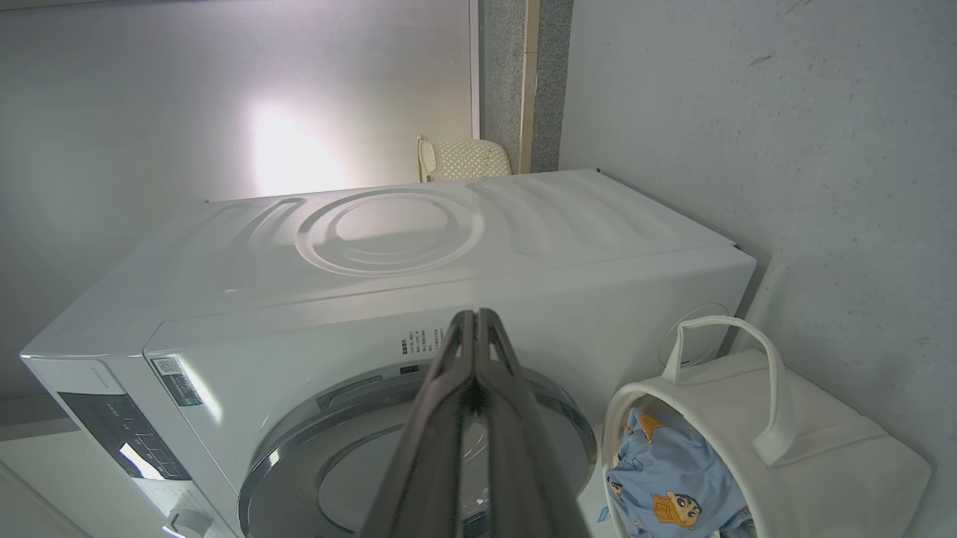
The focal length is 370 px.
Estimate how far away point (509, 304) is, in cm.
40.1
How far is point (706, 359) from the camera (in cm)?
52.5
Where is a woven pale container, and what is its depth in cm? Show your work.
Location: (463, 158)
Opposite edges: (419, 158), (506, 153)
Size in pixels = √((506 - 419)² + (158 - 153)²) = 87 px
Physical size ≈ 25.0 cm
Distance = focal length × physical size / size in pixels = 370 × 25.0 / 87 = 106.3 cm
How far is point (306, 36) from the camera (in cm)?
104.2
